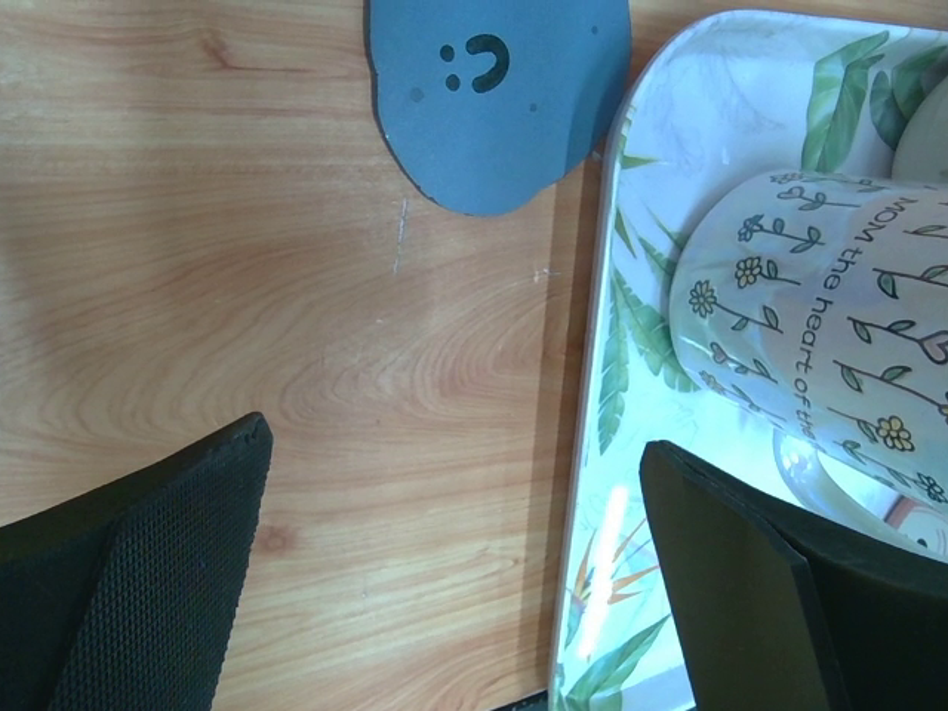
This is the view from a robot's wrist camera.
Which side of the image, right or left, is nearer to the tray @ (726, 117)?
Right.
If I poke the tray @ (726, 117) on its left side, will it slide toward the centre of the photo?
No.
